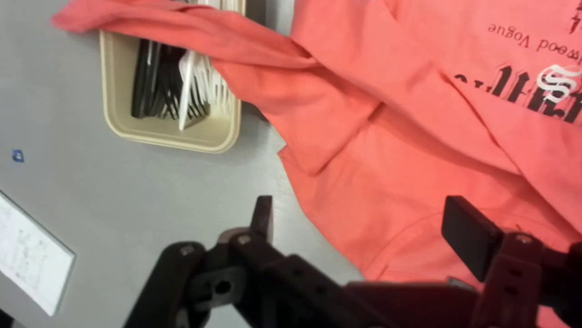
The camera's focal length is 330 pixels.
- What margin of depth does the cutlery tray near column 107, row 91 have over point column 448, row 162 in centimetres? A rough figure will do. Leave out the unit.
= 5
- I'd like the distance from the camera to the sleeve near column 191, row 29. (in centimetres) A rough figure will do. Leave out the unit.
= 28
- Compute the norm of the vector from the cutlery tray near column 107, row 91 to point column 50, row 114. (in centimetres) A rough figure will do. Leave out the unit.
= 17
